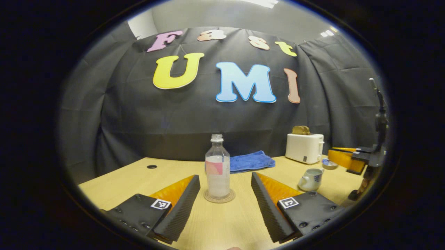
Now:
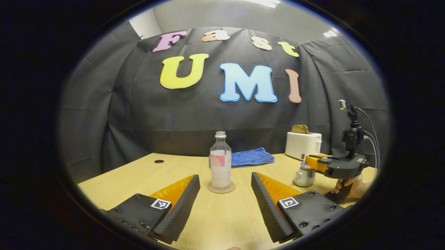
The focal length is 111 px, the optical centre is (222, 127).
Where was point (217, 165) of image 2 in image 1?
[213, 171]
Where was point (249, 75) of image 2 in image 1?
[246, 75]
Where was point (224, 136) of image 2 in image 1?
[220, 140]
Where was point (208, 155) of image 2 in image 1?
[204, 160]
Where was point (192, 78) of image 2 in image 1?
[186, 77]
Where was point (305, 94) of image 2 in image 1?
[304, 94]
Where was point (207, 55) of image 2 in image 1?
[202, 54]
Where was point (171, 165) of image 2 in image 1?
[165, 170]
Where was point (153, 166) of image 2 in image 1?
[147, 171]
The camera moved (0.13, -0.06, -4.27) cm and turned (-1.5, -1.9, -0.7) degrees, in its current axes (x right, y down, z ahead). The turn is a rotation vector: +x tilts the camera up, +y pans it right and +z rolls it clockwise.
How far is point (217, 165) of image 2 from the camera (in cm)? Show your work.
Match in image 1: (213, 171)
Lens distortion: too large to triangulate
Depth ≈ 30.5 cm
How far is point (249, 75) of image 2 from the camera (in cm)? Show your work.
Match in image 1: (246, 75)
Lens distortion: too large to triangulate
Depth ≈ 66.9 cm
